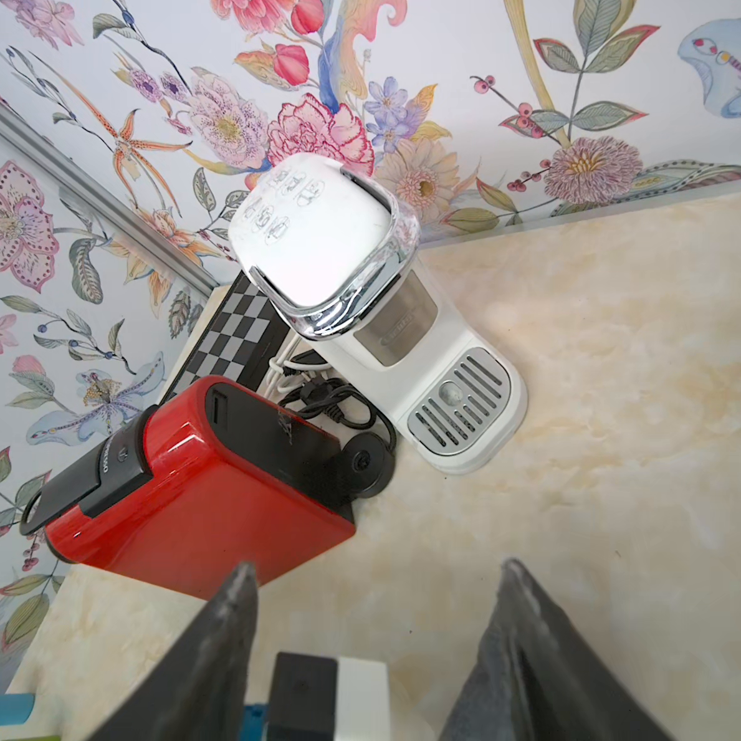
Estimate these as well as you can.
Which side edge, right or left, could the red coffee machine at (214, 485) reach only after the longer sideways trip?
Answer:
right
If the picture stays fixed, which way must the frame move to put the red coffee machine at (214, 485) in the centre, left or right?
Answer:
left
